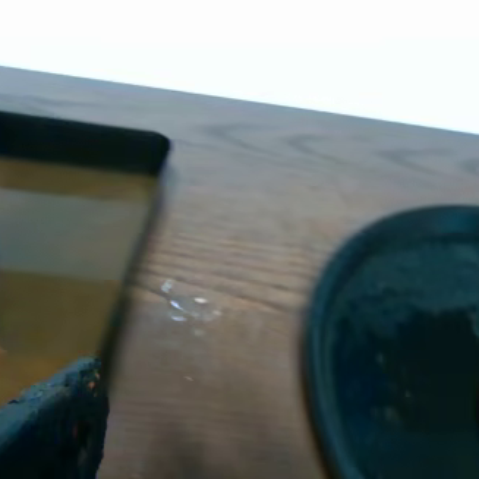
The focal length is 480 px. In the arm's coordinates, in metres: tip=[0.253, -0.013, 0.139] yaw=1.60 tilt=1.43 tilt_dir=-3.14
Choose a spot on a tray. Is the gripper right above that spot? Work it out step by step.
Tray: at (462, 286)
Spot straight below the gripper: below the picture
Gap right in the picture ≈ 0.156 m
Gap up in the picture ≈ 0.206 m
Picture right, in the arm's axes = (cos(yaw), sin(yaw)) = (cos(1.60), sin(1.60)) = (-0.029, 1.000)
Picture up, in the arm's axes = (-sin(yaw), cos(yaw)) = (-1.000, -0.029)
Move = gap right × picture right + gap up × picture up = 0.156 × (-0.029, 1.000) + 0.206 × (-1.000, -0.029) = (-0.211, 0.150) m
Target = tip + move = (0.253, -0.013) + (-0.211, 0.150) = (0.042, 0.137) m
Distance to move = √((-0.211)² + 0.150²) = 0.259 m
Lined up (within 0.02 m)? 0.259 ≥ 0.02, so no
